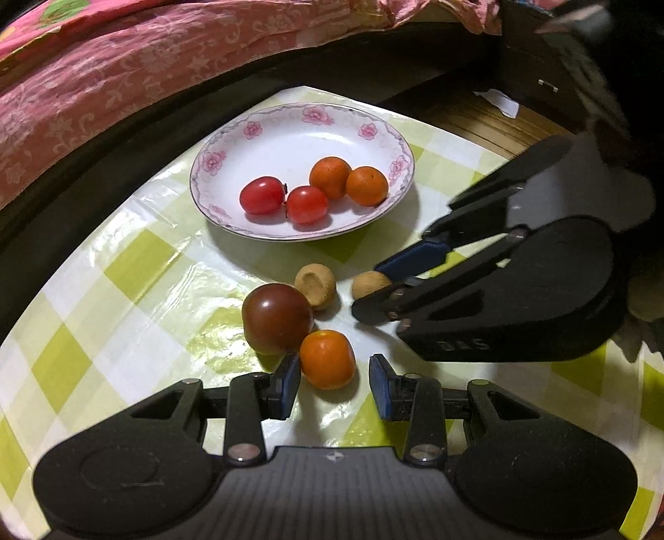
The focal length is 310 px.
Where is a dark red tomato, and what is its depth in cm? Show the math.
Position in the image: (277, 317)
Opposite edges: (277, 283), (277, 356)
Size in pixels = 356 − 283 = 73 px
Actual size ≈ 4.0 cm
Depth = focal length × actual size ÷ size in pixels = 310 × 4.0 ÷ 73 = 17.0 cm
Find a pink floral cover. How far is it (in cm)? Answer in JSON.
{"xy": [124, 74], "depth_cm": 18.6}
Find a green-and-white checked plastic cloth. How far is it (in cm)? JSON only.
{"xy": [137, 266], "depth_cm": 21.2}
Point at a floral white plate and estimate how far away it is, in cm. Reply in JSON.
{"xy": [290, 137], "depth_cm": 27.9}
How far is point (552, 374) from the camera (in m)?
0.172
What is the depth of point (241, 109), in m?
0.313
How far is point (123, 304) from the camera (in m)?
0.194
